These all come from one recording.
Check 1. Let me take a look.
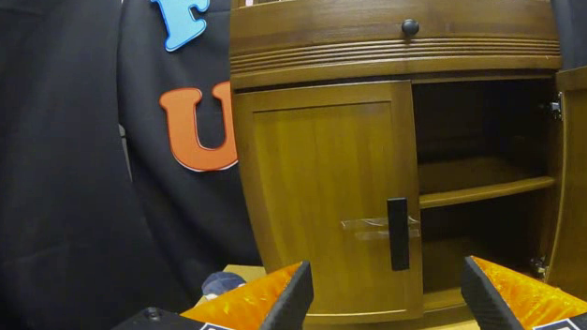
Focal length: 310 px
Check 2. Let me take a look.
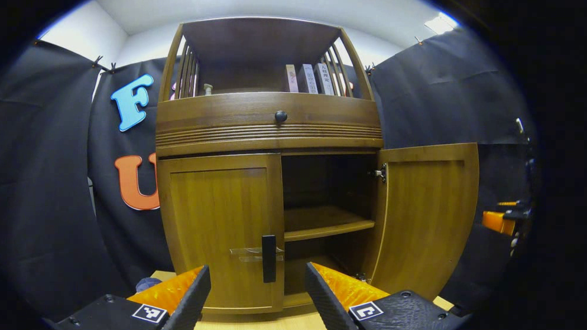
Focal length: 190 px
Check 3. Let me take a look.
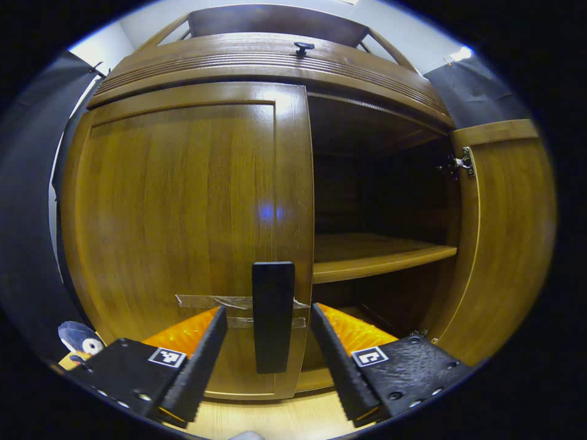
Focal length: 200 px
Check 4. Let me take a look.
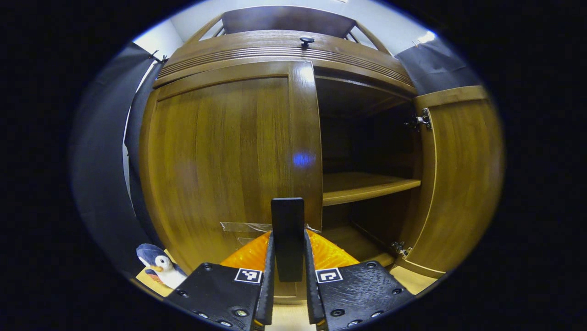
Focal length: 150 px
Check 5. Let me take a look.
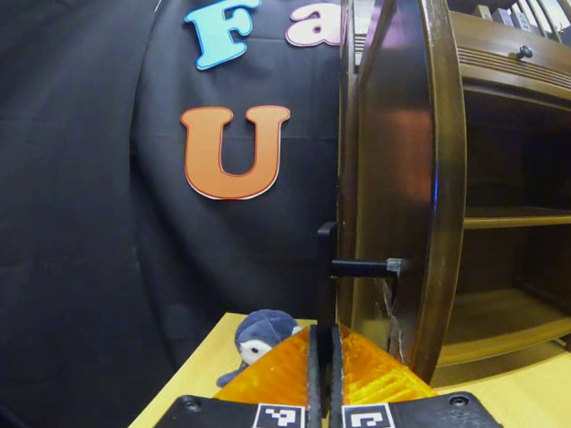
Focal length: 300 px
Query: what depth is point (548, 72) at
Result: 0.265 meters
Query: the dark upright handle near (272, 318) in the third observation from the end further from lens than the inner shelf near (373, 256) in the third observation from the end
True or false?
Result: false
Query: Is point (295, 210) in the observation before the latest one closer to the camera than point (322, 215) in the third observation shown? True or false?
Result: true
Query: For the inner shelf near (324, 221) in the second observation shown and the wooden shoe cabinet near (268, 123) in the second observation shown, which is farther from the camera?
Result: the inner shelf
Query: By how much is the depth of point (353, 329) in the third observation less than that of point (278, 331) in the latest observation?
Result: 0.255 meters
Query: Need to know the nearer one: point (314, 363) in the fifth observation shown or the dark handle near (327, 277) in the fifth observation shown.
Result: point (314, 363) in the fifth observation shown
